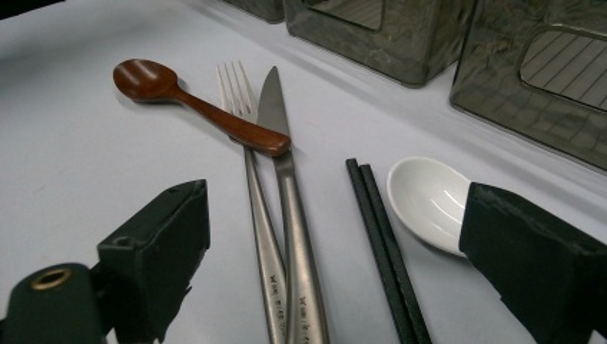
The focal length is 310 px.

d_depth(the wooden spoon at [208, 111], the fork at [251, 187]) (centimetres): 3.5
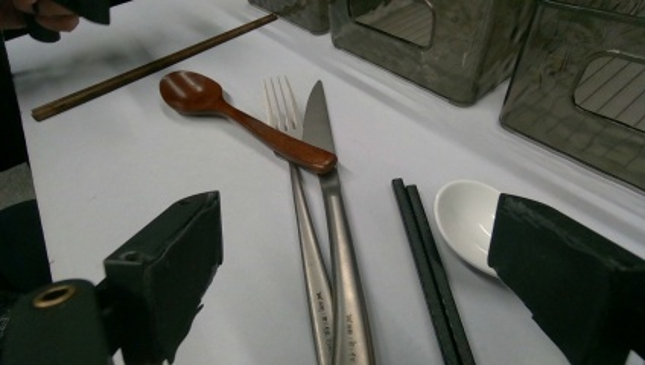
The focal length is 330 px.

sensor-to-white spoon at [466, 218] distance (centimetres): 15.4
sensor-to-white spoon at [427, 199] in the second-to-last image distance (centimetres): 14.4
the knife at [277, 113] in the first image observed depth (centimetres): 21.2
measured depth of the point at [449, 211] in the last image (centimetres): 15.2
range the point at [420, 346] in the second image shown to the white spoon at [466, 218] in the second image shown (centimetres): 6.0
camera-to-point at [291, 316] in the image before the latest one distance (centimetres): 12.1
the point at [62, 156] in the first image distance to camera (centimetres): 21.4
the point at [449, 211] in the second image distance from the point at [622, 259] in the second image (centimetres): 9.2
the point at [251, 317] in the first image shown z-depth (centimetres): 12.9
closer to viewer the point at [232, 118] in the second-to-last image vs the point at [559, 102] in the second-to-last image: point at [559, 102] in the second-to-last image
